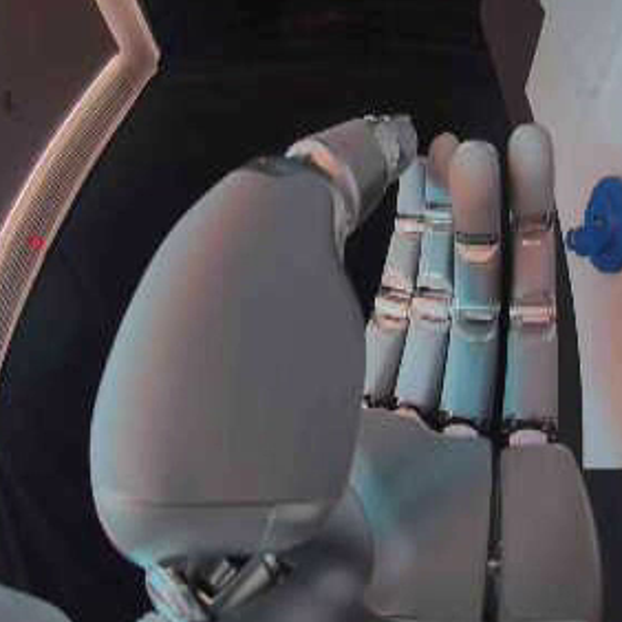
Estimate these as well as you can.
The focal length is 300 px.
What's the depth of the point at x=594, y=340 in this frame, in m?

Its depth is about 0.188 m.

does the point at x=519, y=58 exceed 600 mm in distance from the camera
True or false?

false

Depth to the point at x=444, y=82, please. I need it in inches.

About 31.9 in.

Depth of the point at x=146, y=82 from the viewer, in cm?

Depth: 140.0 cm.

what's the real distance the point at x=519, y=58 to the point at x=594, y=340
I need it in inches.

Best guess: 13.1 in.

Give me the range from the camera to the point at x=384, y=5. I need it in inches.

Around 33.3 in.

